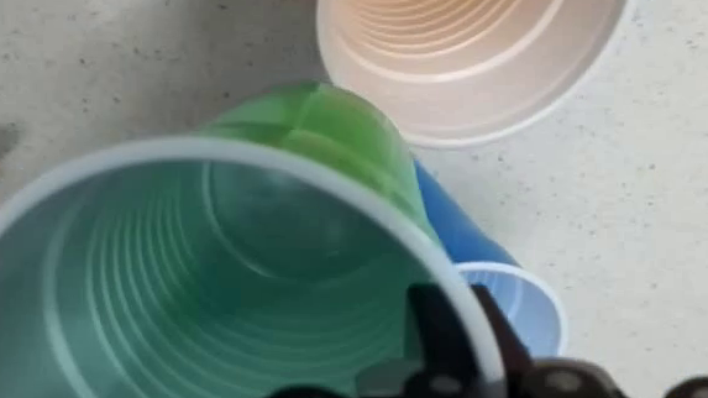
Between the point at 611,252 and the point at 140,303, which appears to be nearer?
the point at 140,303

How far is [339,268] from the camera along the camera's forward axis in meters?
0.237

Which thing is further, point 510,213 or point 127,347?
point 510,213

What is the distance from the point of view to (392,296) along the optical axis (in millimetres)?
218

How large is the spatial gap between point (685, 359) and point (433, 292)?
41.8cm

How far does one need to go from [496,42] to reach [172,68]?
0.130 metres

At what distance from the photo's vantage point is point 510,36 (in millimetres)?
309

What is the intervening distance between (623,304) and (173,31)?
28.5 centimetres

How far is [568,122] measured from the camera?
42.0 cm

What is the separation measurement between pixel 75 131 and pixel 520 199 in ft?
0.682

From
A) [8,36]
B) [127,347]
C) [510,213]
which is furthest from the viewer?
[510,213]

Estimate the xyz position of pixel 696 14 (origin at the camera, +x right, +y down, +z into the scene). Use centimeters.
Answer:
(14.4, -7.8, 40.3)

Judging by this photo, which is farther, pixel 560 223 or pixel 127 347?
pixel 560 223

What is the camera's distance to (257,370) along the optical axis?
0.204 m

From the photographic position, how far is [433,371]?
132mm

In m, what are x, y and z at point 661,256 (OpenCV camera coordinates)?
(0.158, 0.030, 0.481)

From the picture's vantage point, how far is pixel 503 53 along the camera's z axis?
30.8 cm

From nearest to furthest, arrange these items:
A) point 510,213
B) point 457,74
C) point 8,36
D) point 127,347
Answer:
point 127,347 < point 457,74 < point 8,36 < point 510,213

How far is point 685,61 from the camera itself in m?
0.416

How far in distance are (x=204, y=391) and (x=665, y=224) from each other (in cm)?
33.4

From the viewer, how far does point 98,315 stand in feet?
0.590

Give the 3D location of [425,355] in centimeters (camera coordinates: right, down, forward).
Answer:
(1.1, 2.4, 14.1)

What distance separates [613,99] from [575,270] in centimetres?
9.7
